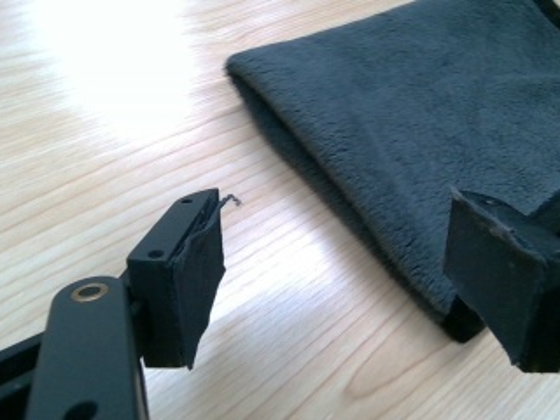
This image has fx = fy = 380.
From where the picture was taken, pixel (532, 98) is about 189 mm away.
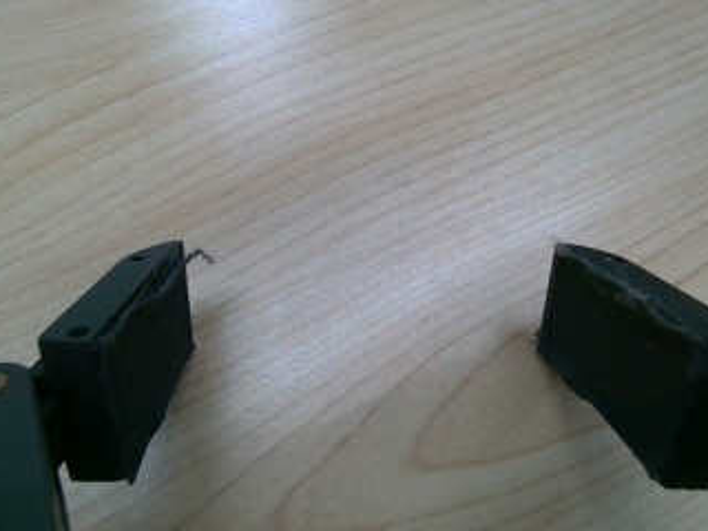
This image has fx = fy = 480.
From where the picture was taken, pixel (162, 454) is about 92 mm away.
